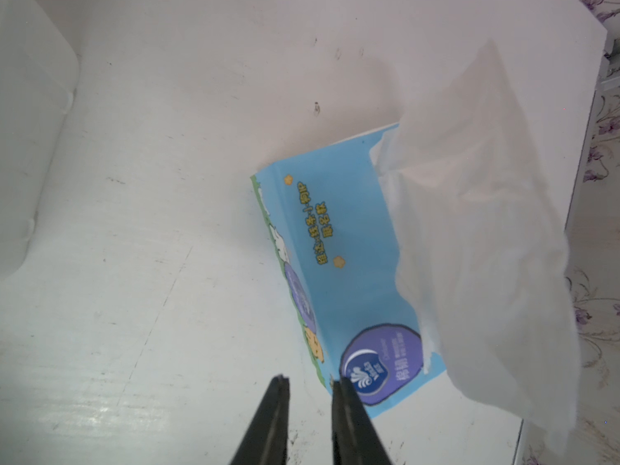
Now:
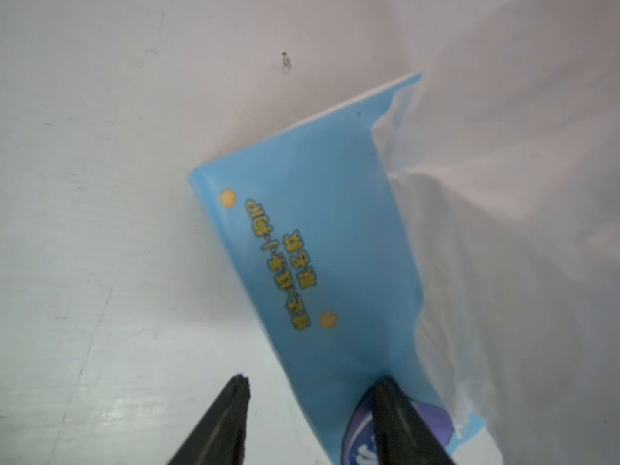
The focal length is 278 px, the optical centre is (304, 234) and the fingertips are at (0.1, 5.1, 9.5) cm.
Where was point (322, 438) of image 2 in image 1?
[329, 352]
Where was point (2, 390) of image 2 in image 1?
[116, 306]
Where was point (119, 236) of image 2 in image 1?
[200, 212]
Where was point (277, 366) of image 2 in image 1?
[290, 301]
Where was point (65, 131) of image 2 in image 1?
[178, 142]
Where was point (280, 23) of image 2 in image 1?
[315, 83]
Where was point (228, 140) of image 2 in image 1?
[274, 156]
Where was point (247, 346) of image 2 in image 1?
[272, 295]
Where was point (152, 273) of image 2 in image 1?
[217, 239]
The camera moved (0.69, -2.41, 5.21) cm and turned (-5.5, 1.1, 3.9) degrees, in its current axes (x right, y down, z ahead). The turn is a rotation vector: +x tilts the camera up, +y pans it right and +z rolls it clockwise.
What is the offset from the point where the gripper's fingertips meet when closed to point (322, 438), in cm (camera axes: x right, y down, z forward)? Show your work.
In image 1: (329, 352)
Lens distortion: small
Corrected for the turn = (329, 352) rotated by (5.5, -1.1, -3.9) degrees = (330, 320)
Parallax in y = 320 − 438 = -118 px
Pixels from centre = 320 − 234 = 86 px
Depth = (focal length × move down − pixels from centre × move ahead) ÷ parallax = (278 × (-2.41) − 86 × 5.21) ÷ (-118) = (-669.98 − 448.06) ÷ (-118) = -1118.04 ÷ (-118) = 9.5 cm
Right of the camera ≈ 0.6 cm
Down from the camera ≈ 6.5 cm
Offset = (right, down, depth) − fingertips = (0.6, 6.5, 9.5) − (0.1, 5.1, 9.5) = (0.5, 1.4, 0.0) cm
Between the fingers? maybe
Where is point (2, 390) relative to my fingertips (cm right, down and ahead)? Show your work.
In image 1: (116, 306)
Lens distortion: small
Corrected for the turn = (116, 306) rotated by (5.5, -1.1, -3.9) degrees = (117, 291)
Parallax in x = 117 − 2 = 115 px
Pixels from centre = 117 − 304 = -187 px
Depth = (focal length × move right − pixels from centre × move ahead) ÷ parallax = (278 × 0.69 − (-187) × 5.21) ÷ 115 = (191.82 − (-974.27)) ÷ 115 = 1166.09 ÷ 115 = 10.1 cm
Right of the camera ≈ -11.1 cm
Down from the camera ≈ 5.3 cm
Offset = (right, down, depth) − fingertips = (-11.1, 5.3, 10.1) − (0.1, 5.1, 9.5) = (-11.2, 0.2, 0.6) cm
Between the fingers? no
